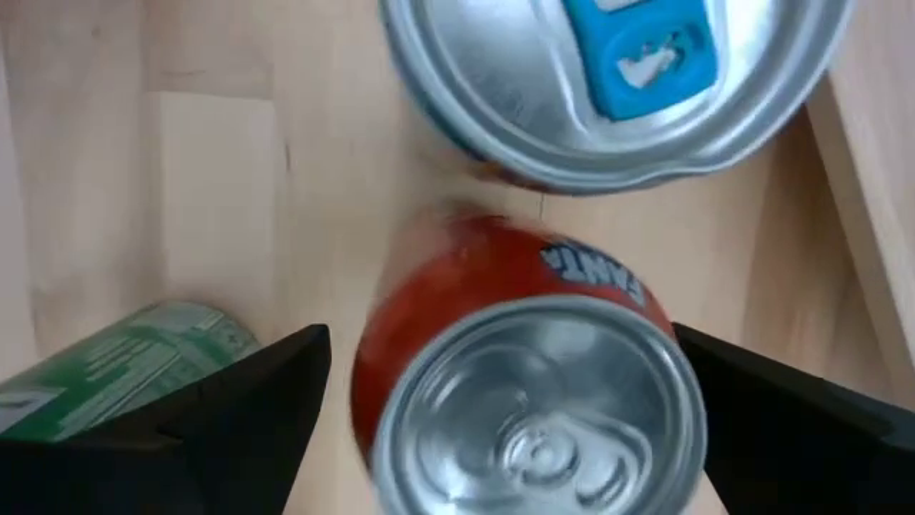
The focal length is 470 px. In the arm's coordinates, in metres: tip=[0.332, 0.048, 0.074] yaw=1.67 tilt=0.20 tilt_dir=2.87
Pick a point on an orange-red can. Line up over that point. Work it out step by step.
Orange-red can: at (529, 386)
Where the gripper would land: (500, 338)
Offset right in the image ≈ -0.001 m
Offset up in the image ≈ 0.006 m, after correcting for the viewing angle (in raw pixels, the point is below the landing spot)
Image right, in the arm's axes = (cos(yaw), sin(yaw)) = (cos(1.67), sin(1.67)) = (-0.099, 0.995)
Image up, in the arm's axes = (-sin(yaw), cos(yaw)) = (-0.995, -0.099)
Move = offset right × image right + offset up × image up = -0.001 × (-0.099, 0.995) + 0.006 × (-0.995, -0.099) = (-0.006, -0.002) m
Target = tip + move = (0.332, 0.048) + (-0.006, -0.002) = (0.326, 0.046) m
Distance to move = √((-0.006)² + (-0.002)²) = 0.006 m
Lined up before moving (within 0.02 m)? 0.006 < 0.02, so yes
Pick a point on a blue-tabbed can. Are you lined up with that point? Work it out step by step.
Blue-tabbed can: at (615, 86)
Where the gripper would land: (500, 338)
Offset right in the image ≈ 0.012 m
Offset up in the image ≈ 0.051 m
Image right, in the arm's axes = (cos(yaw), sin(yaw)) = (cos(1.67), sin(1.67)) = (-0.099, 0.995)
Image up, in the arm's axes = (-sin(yaw), cos(yaw)) = (-0.995, -0.099)
Move = offset right × image right + offset up × image up = 0.012 × (-0.099, 0.995) + 0.051 × (-0.995, -0.099) = (-0.052, 0.007) m
Target = tip + move = (0.332, 0.048) + (-0.052, 0.007) = (0.280, 0.055) m
Distance to move = √((-0.052)² + 0.007²) = 0.052 m
Lined up (within 0.02 m)? 0.052 ≥ 0.02, so no
